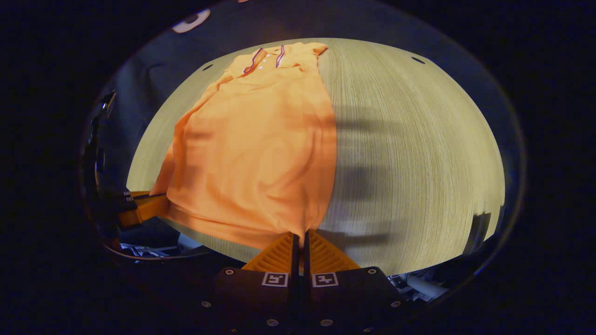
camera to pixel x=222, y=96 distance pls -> It's about 23.0 centimetres away.
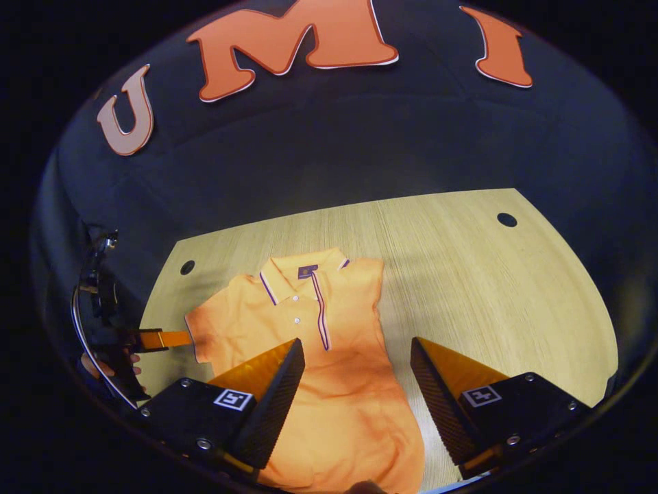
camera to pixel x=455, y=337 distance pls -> It's about 26.1 centimetres away.
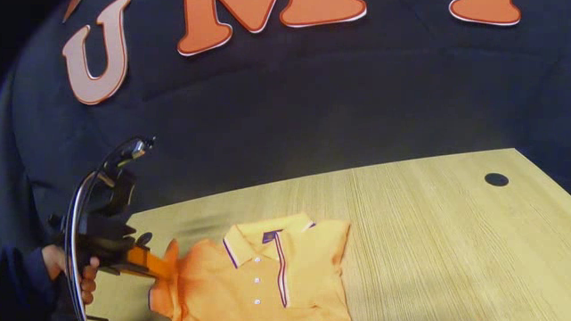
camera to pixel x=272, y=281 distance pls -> It's about 38.9 centimetres away.
